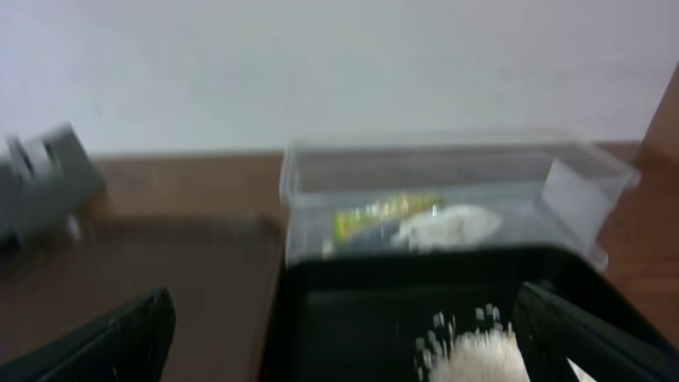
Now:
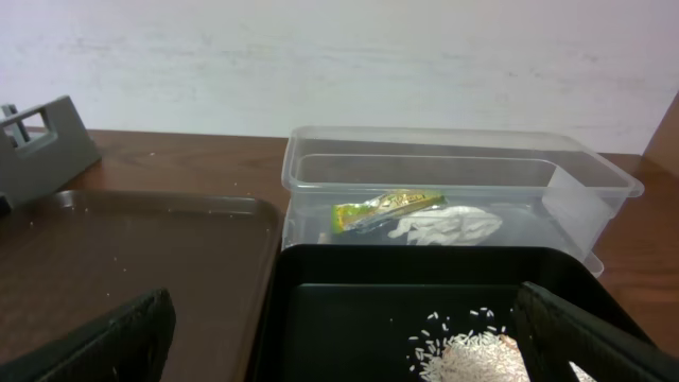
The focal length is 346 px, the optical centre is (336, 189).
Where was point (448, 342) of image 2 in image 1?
[454, 341]
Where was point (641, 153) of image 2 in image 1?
[641, 138]
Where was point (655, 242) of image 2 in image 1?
[659, 229]
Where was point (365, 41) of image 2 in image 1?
[355, 51]
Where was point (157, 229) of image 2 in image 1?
[163, 250]
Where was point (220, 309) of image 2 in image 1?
[228, 325]
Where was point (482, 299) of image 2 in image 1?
[487, 296]
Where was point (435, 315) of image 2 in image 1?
[440, 315]
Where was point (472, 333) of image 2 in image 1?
[478, 331]
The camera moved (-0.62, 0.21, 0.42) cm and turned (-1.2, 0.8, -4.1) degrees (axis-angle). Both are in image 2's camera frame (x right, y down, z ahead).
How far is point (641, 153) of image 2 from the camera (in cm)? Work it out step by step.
Same point in image 1: (641, 138)
Lens distortion: small
With the camera's turn undone = (641, 138) rotated by (1.2, -0.8, 4.1) degrees = (636, 153)
Disparity in x = 636 - 641 = -5 px, too small to triangulate
Estimated depth ≈ 62.2 cm
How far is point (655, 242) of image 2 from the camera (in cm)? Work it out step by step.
Same point in image 1: (659, 229)
Lens distortion: small
With the camera's turn undone = (659, 229) rotated by (1.2, -0.8, 4.1) degrees = (646, 244)
Disparity in x = 646 - 655 = -9 px, too small to triangulate
Estimated depth ≈ 40.2 cm
